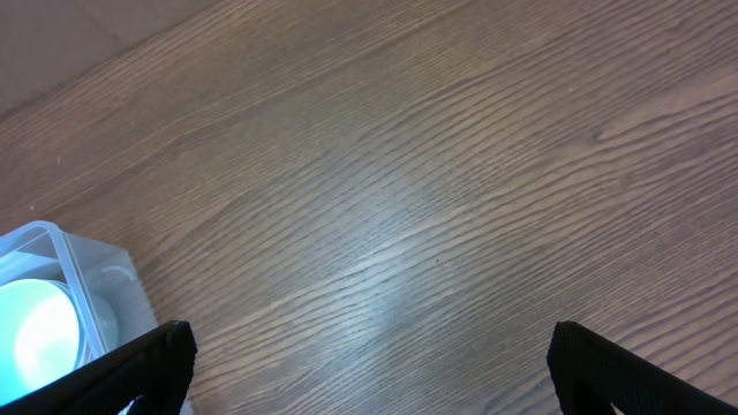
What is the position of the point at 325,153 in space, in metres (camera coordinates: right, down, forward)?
(-0.043, -0.056, 0.404)

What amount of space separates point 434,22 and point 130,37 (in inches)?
14.60

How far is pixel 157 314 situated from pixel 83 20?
0.338 metres

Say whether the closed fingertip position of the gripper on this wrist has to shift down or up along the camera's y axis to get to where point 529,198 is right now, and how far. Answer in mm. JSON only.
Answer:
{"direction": "up", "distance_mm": 42}

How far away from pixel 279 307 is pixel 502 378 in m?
0.217

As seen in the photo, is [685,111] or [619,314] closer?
[619,314]

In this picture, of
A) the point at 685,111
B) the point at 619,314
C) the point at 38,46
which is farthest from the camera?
the point at 38,46

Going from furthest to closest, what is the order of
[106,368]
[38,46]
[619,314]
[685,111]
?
[38,46], [685,111], [619,314], [106,368]

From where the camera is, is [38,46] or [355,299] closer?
[355,299]

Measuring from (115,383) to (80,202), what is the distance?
0.459 meters

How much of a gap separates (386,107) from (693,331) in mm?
350

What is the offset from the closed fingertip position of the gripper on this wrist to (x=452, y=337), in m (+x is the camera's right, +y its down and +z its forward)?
(0.080, 0.086, 0.249)

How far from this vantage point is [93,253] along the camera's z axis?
0.338 metres

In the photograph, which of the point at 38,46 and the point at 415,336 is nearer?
the point at 415,336

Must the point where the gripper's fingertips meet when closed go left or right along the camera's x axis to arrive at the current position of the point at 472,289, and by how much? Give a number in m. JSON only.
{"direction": "right", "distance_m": 0.100}

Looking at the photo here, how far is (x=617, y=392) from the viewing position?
6.9 cm

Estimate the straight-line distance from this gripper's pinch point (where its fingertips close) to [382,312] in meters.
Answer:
0.271

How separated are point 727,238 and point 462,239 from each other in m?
0.234

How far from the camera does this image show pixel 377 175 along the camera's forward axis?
0.391 m

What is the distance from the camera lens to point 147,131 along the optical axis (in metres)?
0.440

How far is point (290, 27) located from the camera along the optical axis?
17.77 inches

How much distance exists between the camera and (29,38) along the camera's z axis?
1.342ft

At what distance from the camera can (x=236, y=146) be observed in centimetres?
42.0

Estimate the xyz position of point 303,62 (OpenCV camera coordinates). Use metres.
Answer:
(-0.072, -0.167, 0.436)

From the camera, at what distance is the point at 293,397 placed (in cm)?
34.8

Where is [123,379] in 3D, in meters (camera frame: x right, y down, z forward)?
(-0.046, 0.033, 0.070)

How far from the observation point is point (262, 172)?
408 mm
